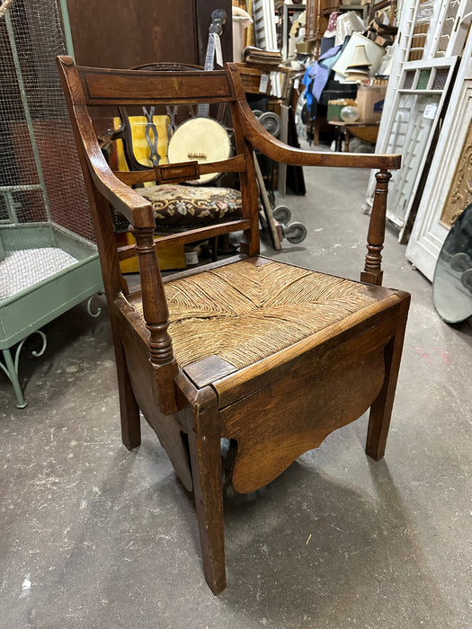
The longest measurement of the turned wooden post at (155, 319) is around 0.32 meters.
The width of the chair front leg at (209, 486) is 0.05 meters.
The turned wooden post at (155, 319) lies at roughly 0.90 meters from the camera.
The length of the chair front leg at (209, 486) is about 0.38 meters.
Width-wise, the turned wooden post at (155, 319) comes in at 0.04 meters.
